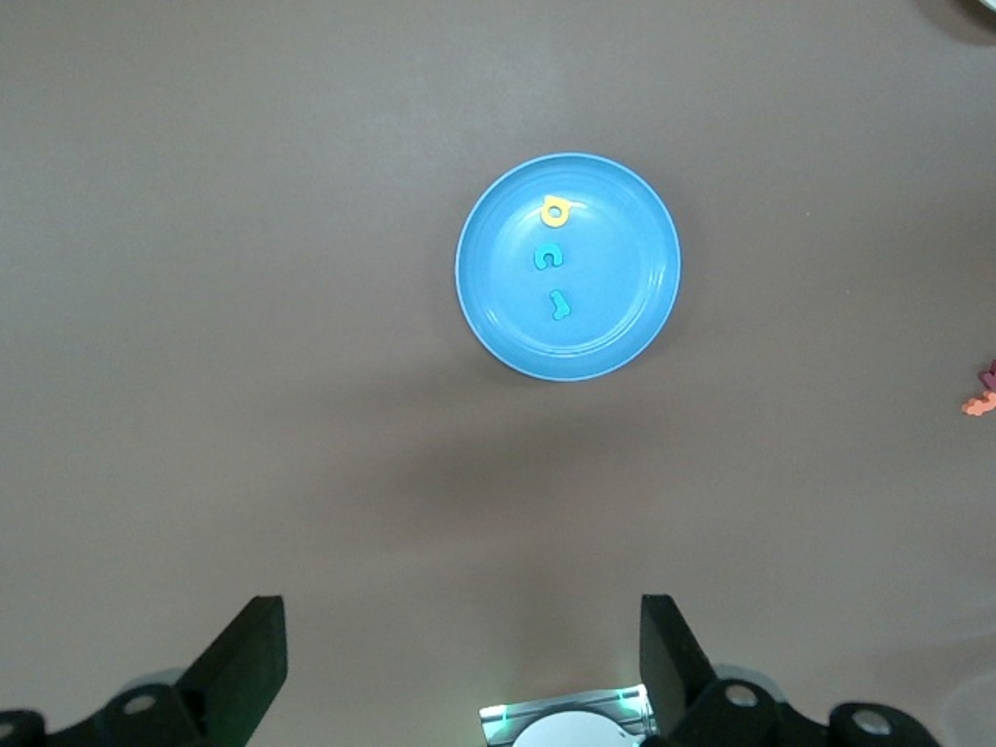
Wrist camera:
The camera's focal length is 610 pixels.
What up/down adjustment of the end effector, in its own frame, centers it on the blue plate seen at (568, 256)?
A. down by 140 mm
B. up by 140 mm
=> B
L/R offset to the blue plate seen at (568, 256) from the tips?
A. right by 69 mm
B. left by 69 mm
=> A
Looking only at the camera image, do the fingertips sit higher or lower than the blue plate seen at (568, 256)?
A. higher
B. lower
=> B
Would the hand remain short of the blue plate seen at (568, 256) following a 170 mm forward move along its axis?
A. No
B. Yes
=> B
